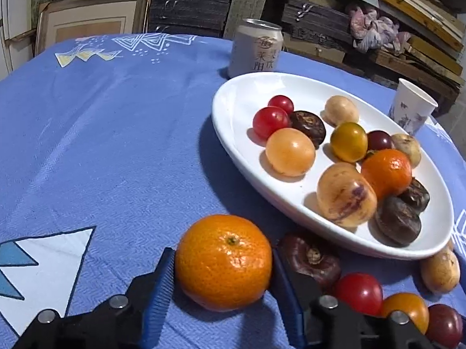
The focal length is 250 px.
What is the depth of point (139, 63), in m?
0.327
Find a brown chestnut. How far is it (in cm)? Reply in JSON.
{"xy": [309, 257], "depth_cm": 12.8}
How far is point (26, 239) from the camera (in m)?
0.124
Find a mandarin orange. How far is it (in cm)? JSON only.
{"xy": [224, 261], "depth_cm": 9.9}
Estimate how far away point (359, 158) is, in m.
0.205
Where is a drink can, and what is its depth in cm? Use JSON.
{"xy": [257, 47], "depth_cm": 26.9}
